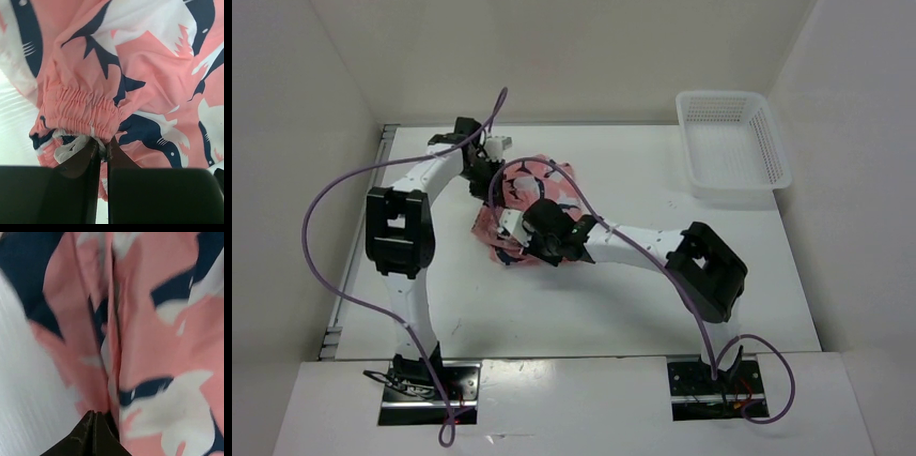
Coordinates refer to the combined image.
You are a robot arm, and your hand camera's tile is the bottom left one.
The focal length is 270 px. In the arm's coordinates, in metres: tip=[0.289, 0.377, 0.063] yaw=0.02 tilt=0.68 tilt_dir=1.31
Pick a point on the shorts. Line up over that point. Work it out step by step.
Shorts: pixel (196, 356)
Where the gripper would land: (86, 398)
Error right in the picture ≈ 0.076 m
Error up in the picture ≈ 0.026 m
Picture right, in the arm's axes = (cos(yaw), sin(yaw)) = (cos(0.02), sin(0.02)) = (1.000, 0.020)
Picture up, in the arm's axes = (-sin(yaw), cos(yaw)) = (-0.020, 1.000)
Move = error right × picture right + error up × picture up = 0.076 × (1.000, 0.020) + 0.026 × (-0.020, 1.000) = (0.075, 0.028) m
New position = tip + move = (0.289, 0.377) + (0.075, 0.028) = (0.364, 0.405) m
Distance to move = √(0.075² + 0.028²) = 0.080 m
Lined up already (within 0.02 m)? 0.080 ≥ 0.02, so no
